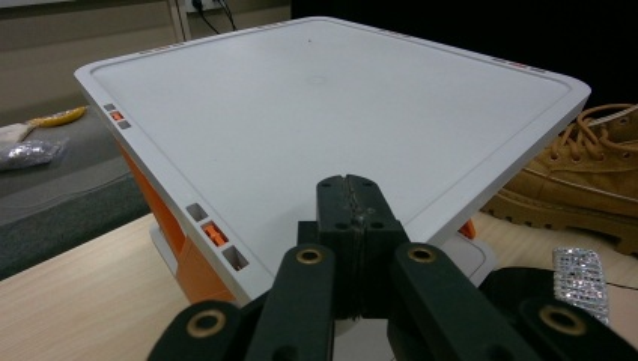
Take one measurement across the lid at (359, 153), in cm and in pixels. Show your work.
Real size: about 19.4 cm
Endpoints: (144, 171), (552, 137)
Size in the image = sqrt((552 - 144)^2 + (171 - 137)^2) = 409 px
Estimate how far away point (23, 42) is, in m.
1.065
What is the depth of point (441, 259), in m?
0.068
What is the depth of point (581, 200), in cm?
30.6
